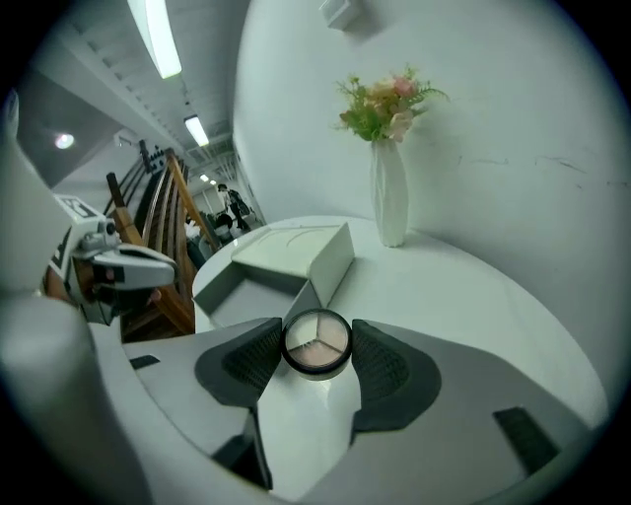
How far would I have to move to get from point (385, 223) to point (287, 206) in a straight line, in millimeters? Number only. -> 1013
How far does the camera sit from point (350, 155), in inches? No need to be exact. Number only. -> 16
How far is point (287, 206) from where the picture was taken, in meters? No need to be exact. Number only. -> 1.18
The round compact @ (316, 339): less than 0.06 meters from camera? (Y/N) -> N
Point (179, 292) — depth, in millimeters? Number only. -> 1164
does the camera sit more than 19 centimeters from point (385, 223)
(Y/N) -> Y
